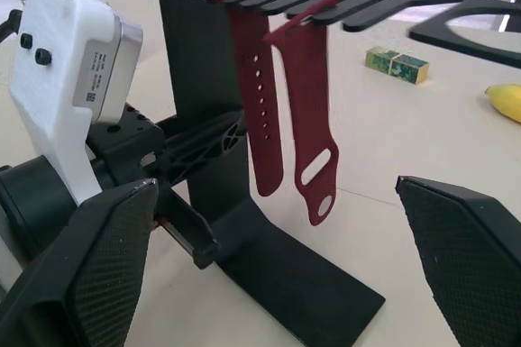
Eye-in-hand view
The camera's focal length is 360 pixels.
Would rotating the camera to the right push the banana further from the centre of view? No.
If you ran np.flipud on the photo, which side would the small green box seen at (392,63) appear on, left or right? Right.
